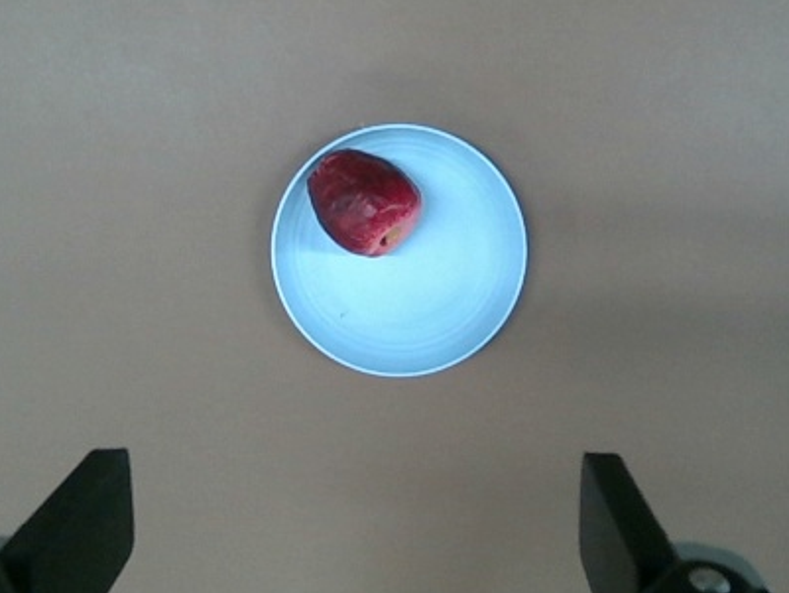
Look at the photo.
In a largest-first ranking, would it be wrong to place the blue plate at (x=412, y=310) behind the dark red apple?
yes
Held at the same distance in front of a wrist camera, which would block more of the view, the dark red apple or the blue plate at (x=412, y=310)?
the blue plate
